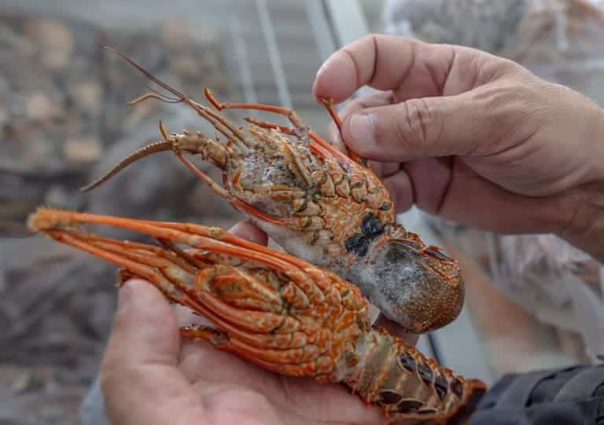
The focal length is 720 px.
Question: please estimate depth for the spiny lobster at [277, 312]
a. 6.8 centimetres
b. 18.5 centimetres
c. 30.5 centimetres
d. 11.2 centimetres
Answer: c

Question: In this picture, how far from the camera is point [248, 176]?
a. 15.7 centimetres
b. 7.5 centimetres
c. 32.7 centimetres
Answer: c

Question: Depth estimate for point [149, 265], please.
a. 14.4 centimetres
b. 30.0 centimetres
c. 62.5 centimetres
Answer: b

Question: Estimate depth: point [139, 289].
a. 29.1 centimetres
b. 75.0 centimetres
c. 46.7 centimetres
d. 18.1 centimetres
Answer: a

Question: Along the viewing direction, how far away is point [154, 254]?
a. 7.1 centimetres
b. 3.4 centimetres
c. 14.6 centimetres
d. 30.1 centimetres
Answer: d

